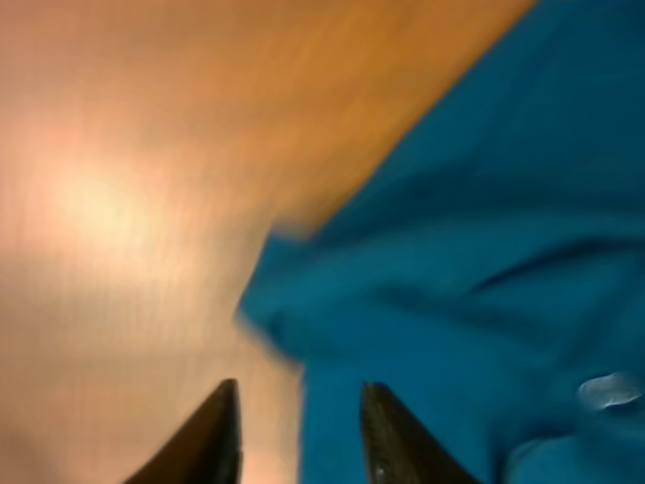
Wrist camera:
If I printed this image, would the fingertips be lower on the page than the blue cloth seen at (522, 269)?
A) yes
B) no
A)
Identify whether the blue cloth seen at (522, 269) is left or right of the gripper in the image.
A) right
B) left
A)
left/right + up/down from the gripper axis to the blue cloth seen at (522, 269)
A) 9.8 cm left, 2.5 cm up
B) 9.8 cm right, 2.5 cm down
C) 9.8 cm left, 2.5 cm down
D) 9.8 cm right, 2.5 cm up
B)
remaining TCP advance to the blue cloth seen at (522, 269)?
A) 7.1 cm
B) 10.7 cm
B)
